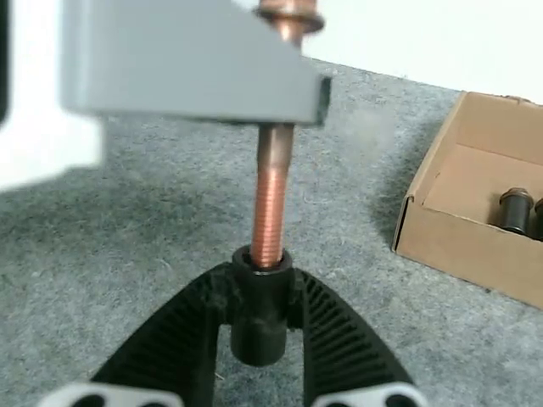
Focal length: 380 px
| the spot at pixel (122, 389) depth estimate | 2.8 inches |
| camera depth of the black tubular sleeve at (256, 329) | 4.3 inches |
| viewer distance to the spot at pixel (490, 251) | 8.4 inches |
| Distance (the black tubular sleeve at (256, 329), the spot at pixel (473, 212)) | 8.9 inches |
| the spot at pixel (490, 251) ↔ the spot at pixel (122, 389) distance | 8.1 inches |
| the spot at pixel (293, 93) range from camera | 3.3 inches |
